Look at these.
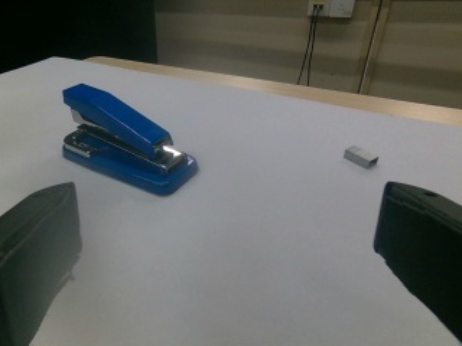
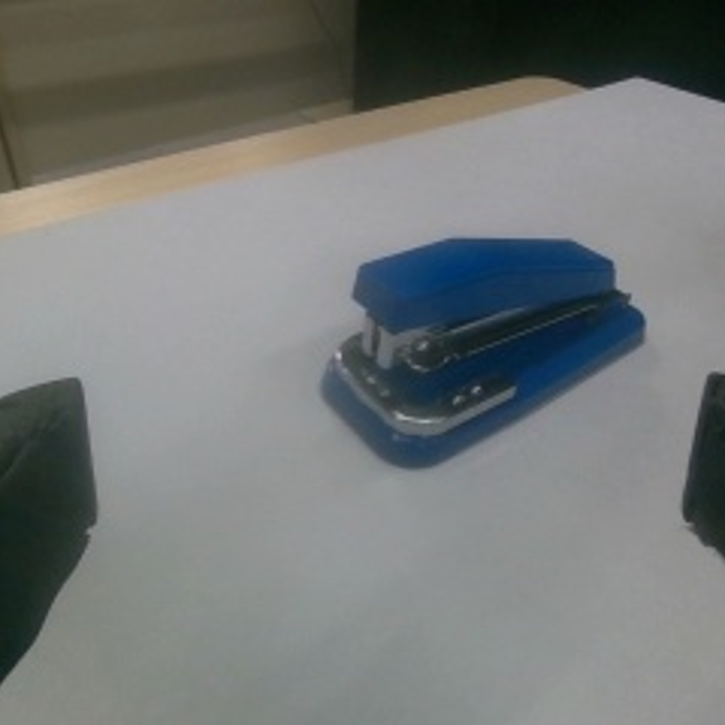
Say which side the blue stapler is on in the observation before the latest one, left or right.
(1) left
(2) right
(1) left
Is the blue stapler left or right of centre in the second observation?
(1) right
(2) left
(1) right
